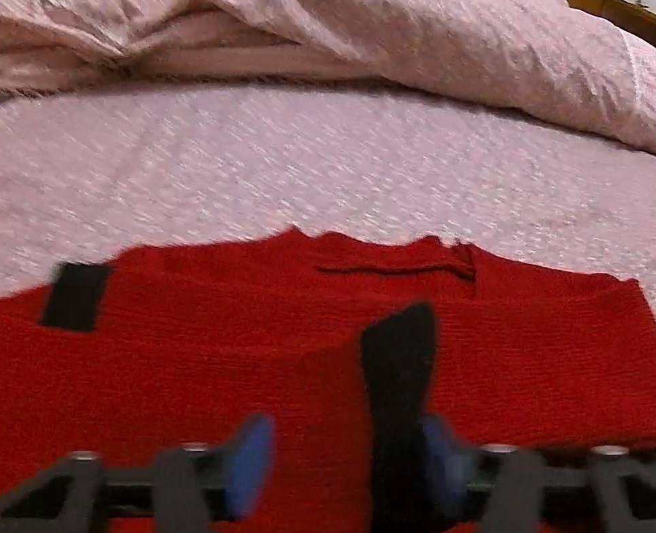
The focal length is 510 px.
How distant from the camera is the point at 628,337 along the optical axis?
31.9cm

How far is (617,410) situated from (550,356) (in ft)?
0.187

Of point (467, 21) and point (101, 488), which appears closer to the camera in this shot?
point (101, 488)

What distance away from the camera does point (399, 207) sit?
45.3 centimetres

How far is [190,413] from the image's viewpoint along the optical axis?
0.698 ft

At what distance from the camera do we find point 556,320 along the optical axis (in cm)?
32.8

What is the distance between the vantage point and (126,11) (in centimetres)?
55.5

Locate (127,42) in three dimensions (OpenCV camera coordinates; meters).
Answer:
(-0.247, -0.280, 0.547)

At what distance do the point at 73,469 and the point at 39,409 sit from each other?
140mm

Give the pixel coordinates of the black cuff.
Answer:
[399,383]

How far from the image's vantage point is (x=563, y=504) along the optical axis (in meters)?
0.082

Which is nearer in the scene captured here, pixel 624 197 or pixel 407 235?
pixel 407 235

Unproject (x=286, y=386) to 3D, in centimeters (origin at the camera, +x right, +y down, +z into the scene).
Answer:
(-2.0, 5.5, 22.9)

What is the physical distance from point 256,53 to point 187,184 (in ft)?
0.890

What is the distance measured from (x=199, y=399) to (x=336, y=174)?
12.08 inches

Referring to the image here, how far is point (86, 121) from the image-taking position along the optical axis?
49.2 centimetres

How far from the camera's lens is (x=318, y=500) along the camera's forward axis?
7.69 inches

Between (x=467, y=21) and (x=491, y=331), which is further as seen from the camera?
(x=467, y=21)
